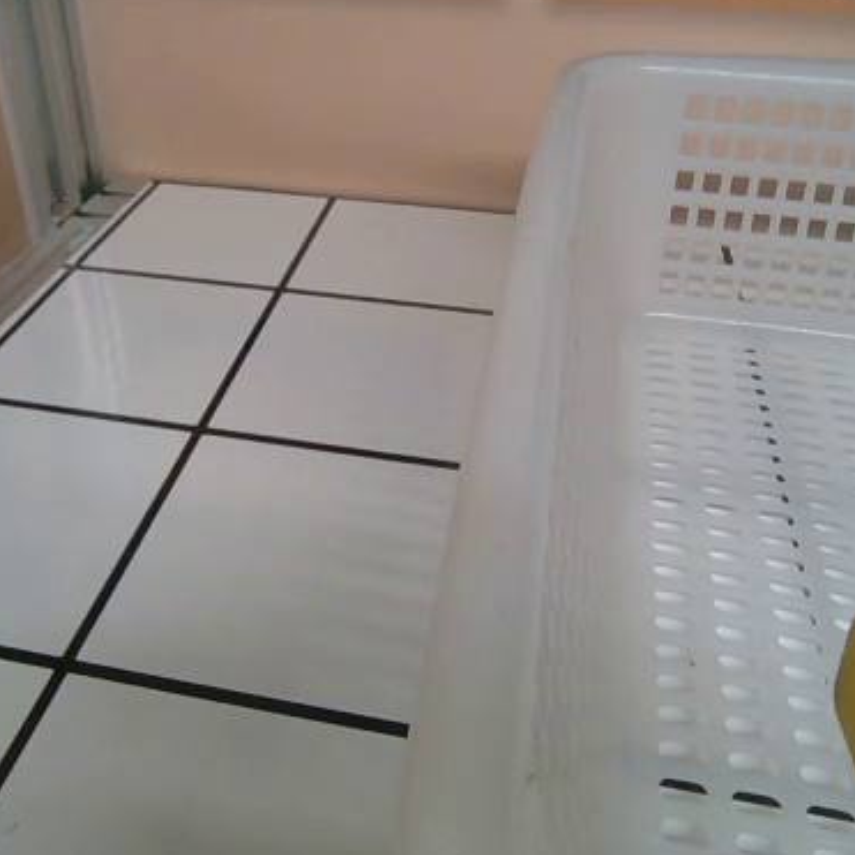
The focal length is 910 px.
What lateral correction lines the TCP up with the white basket located at (800, 390)? Answer: right 15 centimetres
From the fingertips, how far forward (along the gripper axis) is the white basket located at (800, 390)? Answer: 22 centimetres
